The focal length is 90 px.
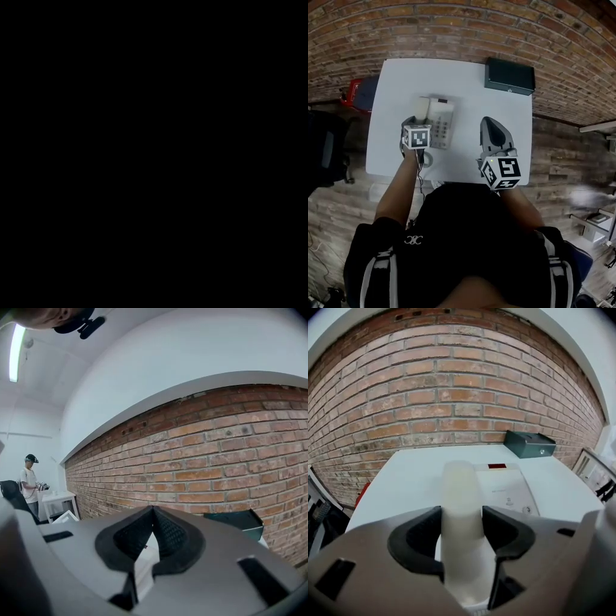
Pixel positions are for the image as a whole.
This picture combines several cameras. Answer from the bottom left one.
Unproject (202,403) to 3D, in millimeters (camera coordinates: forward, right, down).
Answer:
(399, 260, -309)

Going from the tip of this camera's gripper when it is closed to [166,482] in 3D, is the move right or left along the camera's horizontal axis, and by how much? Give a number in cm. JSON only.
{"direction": "right", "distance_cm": 8.1}

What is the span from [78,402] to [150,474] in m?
1.529

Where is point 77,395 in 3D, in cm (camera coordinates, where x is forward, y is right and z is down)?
(108.9, -134.4, -117.3)

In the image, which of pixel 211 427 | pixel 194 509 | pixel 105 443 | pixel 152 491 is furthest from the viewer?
pixel 105 443

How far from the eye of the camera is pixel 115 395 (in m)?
0.515

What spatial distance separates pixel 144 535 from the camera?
0.258ft

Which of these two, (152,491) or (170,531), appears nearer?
(170,531)

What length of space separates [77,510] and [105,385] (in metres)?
2.066

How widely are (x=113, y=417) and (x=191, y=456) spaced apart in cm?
51.8

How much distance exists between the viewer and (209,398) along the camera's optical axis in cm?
38.0

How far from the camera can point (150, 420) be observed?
55.2cm

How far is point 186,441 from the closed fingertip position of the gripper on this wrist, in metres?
0.416

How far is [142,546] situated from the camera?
0.076m

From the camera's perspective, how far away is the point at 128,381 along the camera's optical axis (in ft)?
1.510

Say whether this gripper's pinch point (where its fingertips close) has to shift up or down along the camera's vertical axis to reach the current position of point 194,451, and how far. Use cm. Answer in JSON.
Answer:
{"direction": "up", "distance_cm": 10.5}

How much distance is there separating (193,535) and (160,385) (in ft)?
1.688

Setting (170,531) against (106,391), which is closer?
(170,531)

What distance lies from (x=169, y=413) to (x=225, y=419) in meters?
0.298

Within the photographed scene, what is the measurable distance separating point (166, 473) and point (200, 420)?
1.087 feet

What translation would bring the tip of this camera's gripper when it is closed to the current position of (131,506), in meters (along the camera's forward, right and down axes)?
(0.519, -0.158, 0.276)

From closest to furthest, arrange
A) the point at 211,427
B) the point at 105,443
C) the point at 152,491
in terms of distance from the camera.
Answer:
1. the point at 211,427
2. the point at 152,491
3. the point at 105,443

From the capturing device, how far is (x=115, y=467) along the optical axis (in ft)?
2.329

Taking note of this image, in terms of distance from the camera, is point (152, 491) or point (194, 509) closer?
point (194, 509)

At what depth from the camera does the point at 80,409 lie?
0.869 m

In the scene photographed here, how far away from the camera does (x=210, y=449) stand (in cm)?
39.2

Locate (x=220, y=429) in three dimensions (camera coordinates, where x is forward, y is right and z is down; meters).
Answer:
(0.366, 0.321, -0.157)
